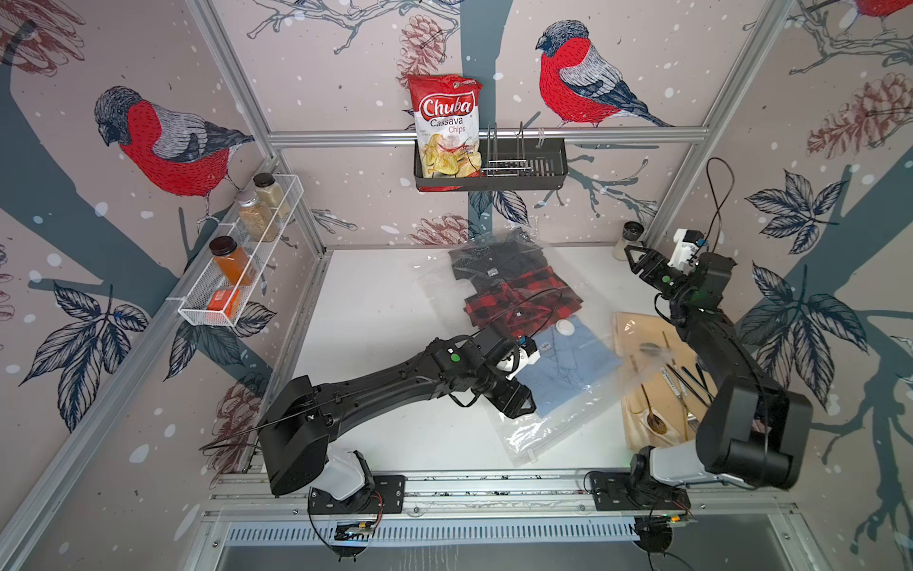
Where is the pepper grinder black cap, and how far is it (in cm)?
(632, 231), 111.6 cm
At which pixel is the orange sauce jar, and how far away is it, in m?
(229, 257), 0.673 m
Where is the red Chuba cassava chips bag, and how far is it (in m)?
(446, 109), 0.832 m
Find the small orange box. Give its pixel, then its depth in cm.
(221, 300), 68.0 cm
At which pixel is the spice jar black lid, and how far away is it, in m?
(262, 180), 0.817 m
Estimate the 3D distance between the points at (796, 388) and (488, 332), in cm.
68.1
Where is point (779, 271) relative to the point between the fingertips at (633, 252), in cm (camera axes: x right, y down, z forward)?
27.9, 4.7, -8.6
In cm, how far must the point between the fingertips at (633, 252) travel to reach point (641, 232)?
32.1
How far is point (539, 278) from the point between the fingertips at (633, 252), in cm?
32.1
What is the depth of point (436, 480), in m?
0.778
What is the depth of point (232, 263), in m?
0.679
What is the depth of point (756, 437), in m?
0.447
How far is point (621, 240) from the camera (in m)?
1.152
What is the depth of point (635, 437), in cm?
81.4
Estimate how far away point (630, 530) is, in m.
0.706
